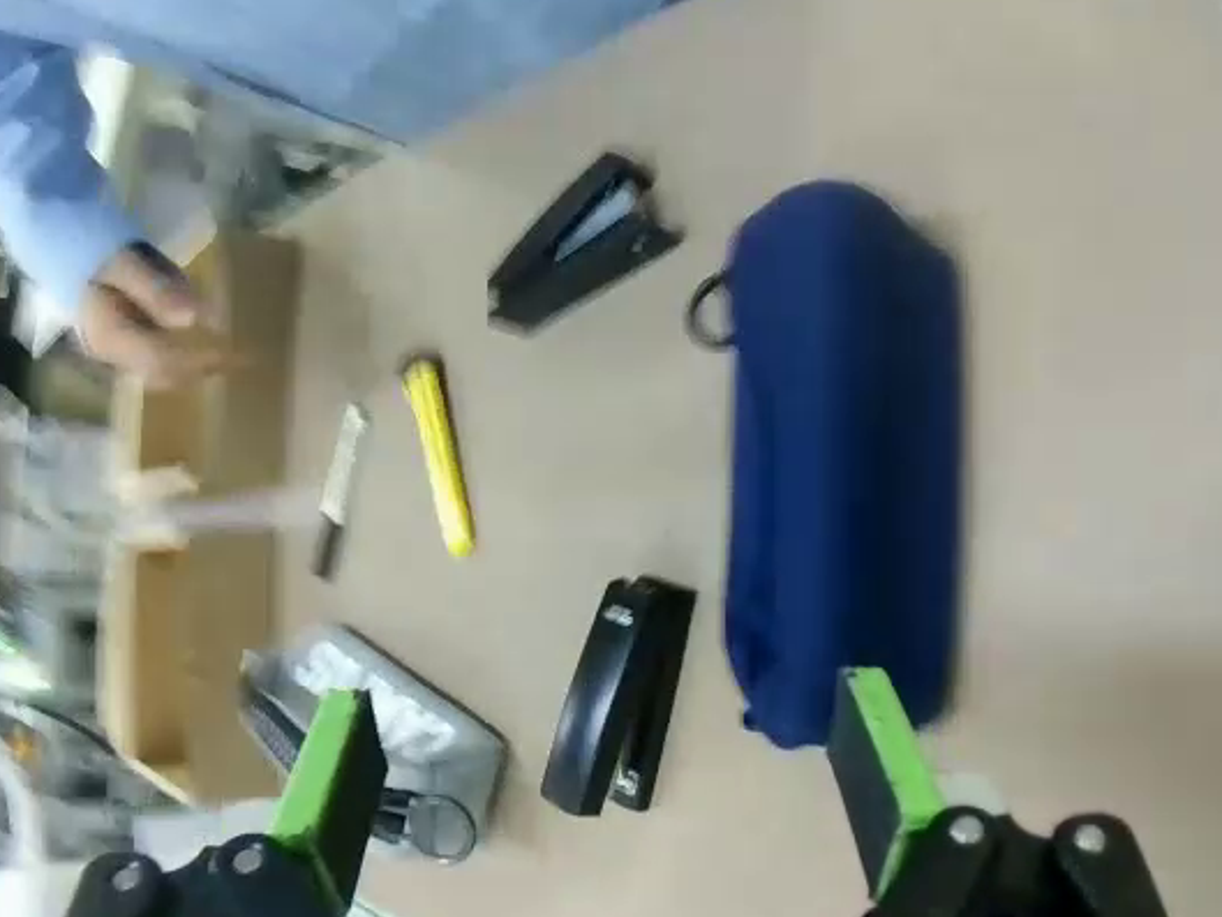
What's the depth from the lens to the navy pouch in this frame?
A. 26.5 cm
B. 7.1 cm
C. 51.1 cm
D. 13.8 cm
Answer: A. 26.5 cm
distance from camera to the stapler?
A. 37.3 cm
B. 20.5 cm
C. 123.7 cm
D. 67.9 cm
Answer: A. 37.3 cm
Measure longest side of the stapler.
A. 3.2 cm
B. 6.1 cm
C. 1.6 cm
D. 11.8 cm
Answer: D. 11.8 cm
